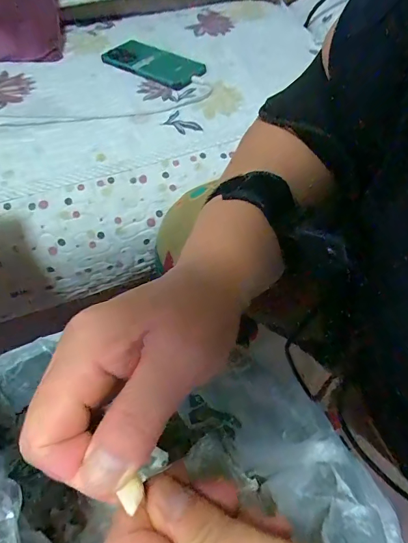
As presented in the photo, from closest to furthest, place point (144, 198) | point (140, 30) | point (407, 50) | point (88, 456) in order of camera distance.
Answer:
point (88, 456) → point (407, 50) → point (144, 198) → point (140, 30)

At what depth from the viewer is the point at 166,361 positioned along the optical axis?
0.473ft

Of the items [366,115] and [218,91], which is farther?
[218,91]

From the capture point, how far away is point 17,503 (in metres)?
0.171

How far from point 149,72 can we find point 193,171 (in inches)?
8.48

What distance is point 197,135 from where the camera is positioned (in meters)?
0.496

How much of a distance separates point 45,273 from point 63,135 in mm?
179

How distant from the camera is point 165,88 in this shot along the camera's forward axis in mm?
558

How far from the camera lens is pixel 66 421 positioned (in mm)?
139

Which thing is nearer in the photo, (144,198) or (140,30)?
(144,198)

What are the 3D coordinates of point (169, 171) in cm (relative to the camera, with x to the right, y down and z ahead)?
(-4.3, -12.5, 47.3)

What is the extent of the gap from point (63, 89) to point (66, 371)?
0.532 m

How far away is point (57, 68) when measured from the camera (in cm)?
59.6

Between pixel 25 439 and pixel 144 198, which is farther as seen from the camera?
pixel 144 198

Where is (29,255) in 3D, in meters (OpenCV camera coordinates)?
(-0.202, -0.019, 0.441)

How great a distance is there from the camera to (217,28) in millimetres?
666

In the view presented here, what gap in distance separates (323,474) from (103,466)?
0.117 m

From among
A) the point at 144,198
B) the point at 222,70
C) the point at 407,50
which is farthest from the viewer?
the point at 222,70

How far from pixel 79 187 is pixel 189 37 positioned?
376mm

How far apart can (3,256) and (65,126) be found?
0.192 meters

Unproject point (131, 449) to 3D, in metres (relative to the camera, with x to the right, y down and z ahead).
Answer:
(-0.026, 0.064, 0.136)

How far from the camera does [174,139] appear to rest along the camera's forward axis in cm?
48.9

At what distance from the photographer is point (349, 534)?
176 mm
